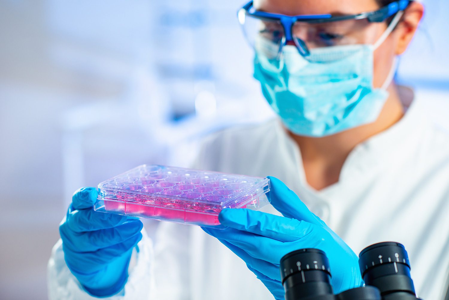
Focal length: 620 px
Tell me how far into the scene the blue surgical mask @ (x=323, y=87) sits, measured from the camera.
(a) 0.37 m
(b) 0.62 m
(b)
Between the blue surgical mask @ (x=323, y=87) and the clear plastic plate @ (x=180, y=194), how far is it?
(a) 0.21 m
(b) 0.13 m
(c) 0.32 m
(a)
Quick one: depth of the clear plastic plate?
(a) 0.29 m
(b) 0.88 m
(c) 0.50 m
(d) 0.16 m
(c)
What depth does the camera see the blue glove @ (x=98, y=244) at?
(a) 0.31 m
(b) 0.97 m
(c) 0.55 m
(c)
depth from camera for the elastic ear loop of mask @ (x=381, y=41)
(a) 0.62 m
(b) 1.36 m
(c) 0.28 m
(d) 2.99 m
(a)
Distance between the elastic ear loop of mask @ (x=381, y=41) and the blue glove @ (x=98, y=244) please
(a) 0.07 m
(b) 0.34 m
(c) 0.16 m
(b)
